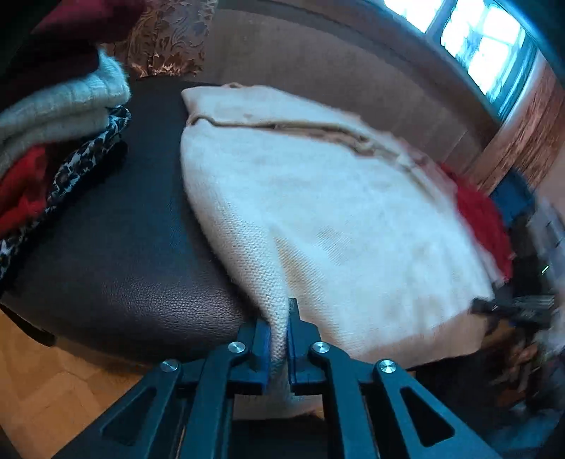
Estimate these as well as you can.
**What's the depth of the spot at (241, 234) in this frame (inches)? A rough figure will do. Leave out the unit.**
5

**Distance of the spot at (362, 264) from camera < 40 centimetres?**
yes

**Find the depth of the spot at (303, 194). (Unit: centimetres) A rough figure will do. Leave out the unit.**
21

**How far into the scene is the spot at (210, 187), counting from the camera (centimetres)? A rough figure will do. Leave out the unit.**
15

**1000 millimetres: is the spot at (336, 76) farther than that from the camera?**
no

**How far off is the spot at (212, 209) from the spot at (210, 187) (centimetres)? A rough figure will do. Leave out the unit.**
2

